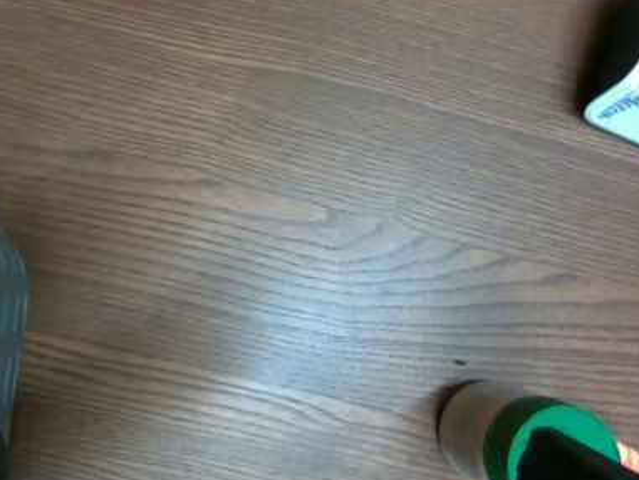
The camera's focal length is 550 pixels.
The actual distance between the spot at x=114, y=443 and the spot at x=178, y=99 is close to 227 millimetres.
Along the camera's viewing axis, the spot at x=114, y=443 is 325 millimetres out.
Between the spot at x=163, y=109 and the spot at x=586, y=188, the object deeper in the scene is the spot at x=586, y=188.
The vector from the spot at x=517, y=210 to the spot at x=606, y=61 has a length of 125 millimetres.
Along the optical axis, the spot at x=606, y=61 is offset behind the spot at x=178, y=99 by 57 millimetres.
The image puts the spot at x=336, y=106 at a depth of 383 millimetres.
